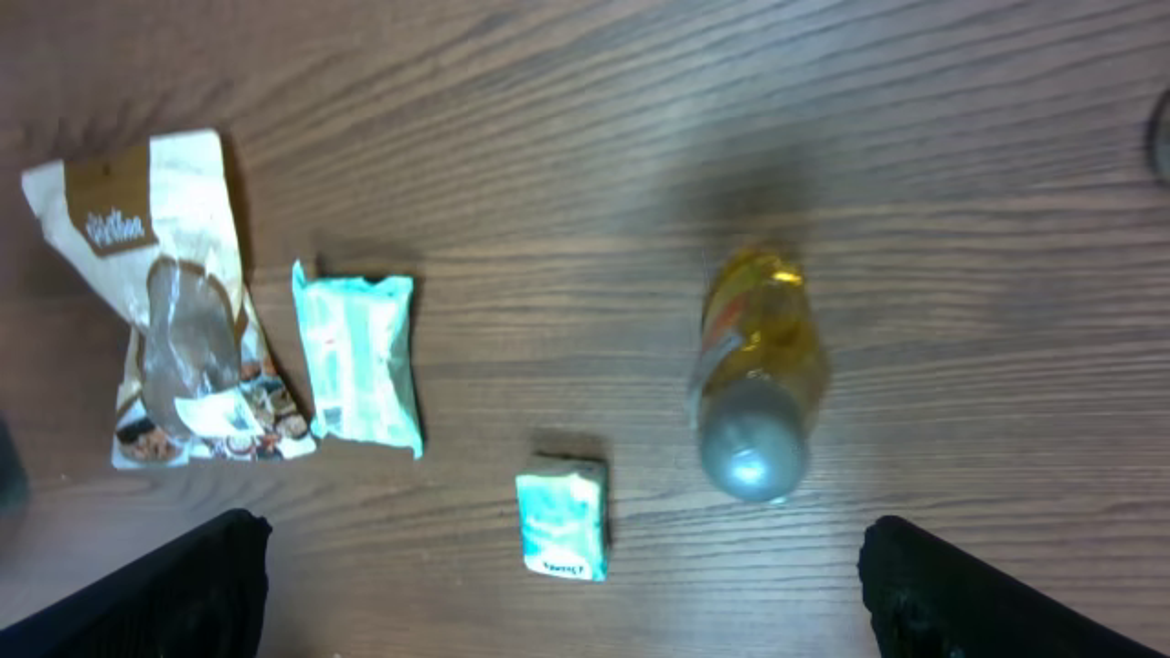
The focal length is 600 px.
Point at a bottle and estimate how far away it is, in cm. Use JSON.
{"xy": [761, 371], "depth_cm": 18.4}
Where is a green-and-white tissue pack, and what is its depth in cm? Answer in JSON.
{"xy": [351, 309], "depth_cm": 35.1}
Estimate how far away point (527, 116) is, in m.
0.319
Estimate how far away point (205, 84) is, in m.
0.365
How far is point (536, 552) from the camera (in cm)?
37.0
